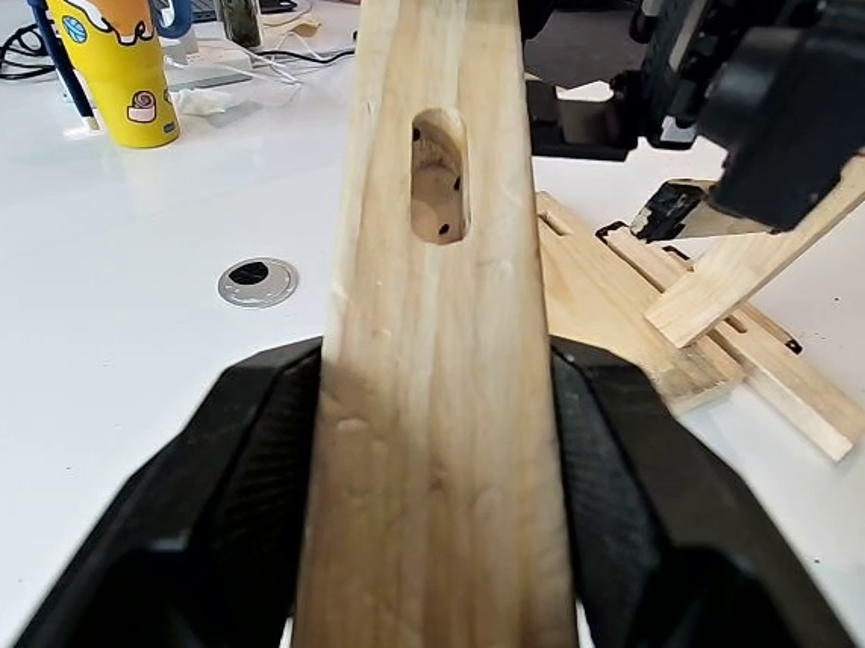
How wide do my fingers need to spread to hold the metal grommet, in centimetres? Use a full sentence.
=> To fit around the metal grommet, the fingers should spread 5.9 cm.
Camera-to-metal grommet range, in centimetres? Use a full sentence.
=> In camera coordinates, the metal grommet has a depth of 36.0 cm.
